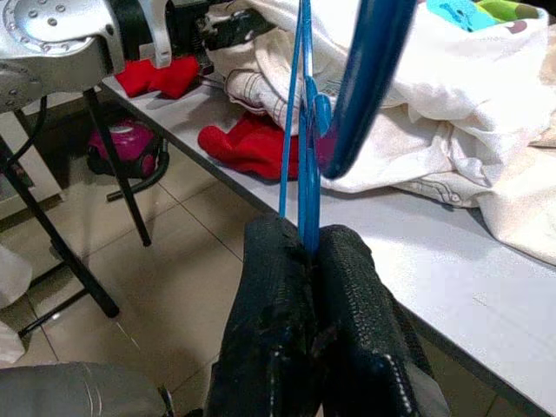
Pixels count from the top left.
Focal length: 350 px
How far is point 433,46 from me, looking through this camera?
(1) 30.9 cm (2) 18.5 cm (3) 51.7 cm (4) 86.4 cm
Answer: (1) 30.9 cm
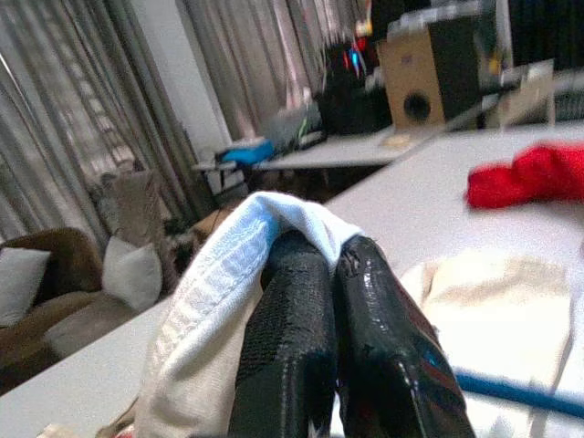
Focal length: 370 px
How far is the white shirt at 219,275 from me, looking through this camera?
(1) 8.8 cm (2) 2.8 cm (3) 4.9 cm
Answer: (1) 8.8 cm
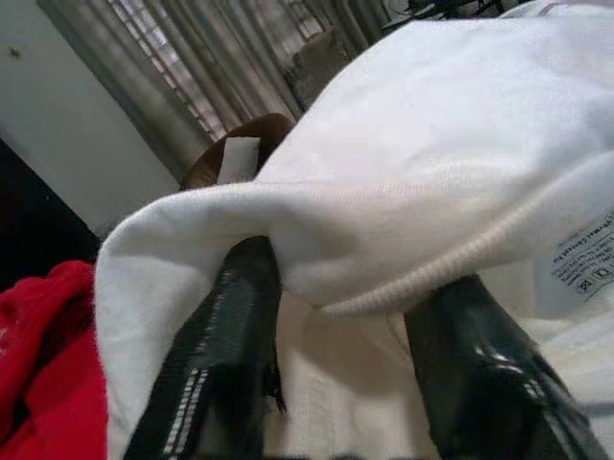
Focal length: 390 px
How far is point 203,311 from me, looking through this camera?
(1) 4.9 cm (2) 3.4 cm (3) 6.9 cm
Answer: (3) 6.9 cm
